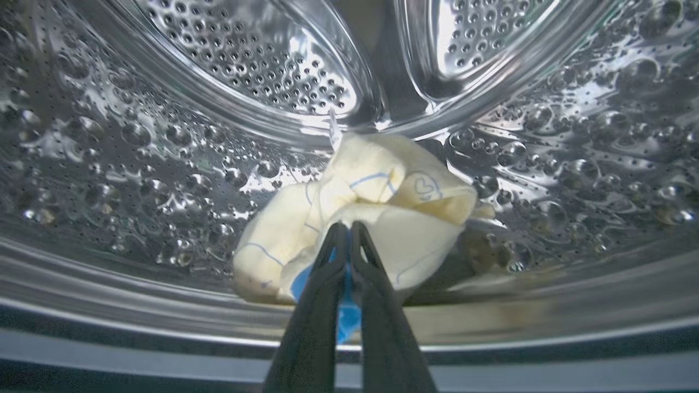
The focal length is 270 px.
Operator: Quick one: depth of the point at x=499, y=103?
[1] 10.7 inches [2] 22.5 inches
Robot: [1] 10.7 inches
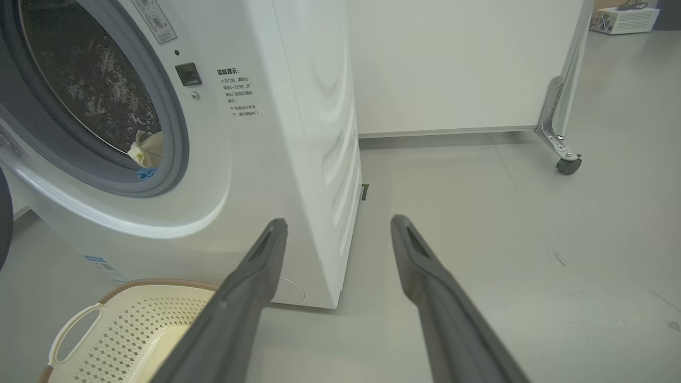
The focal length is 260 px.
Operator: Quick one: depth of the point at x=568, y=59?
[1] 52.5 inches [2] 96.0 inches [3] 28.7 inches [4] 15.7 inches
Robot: [3] 28.7 inches
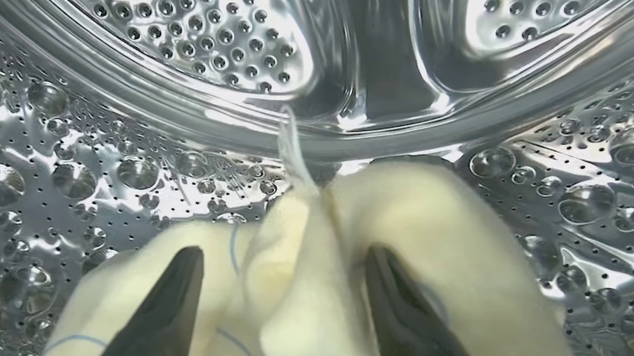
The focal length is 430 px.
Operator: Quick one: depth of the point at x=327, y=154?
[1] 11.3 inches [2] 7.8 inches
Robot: [1] 11.3 inches
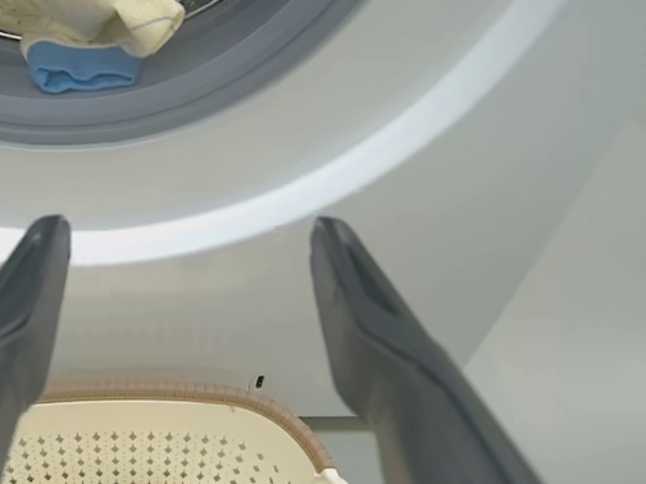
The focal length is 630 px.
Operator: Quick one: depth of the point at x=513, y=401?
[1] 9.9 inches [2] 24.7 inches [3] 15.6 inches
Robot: [2] 24.7 inches
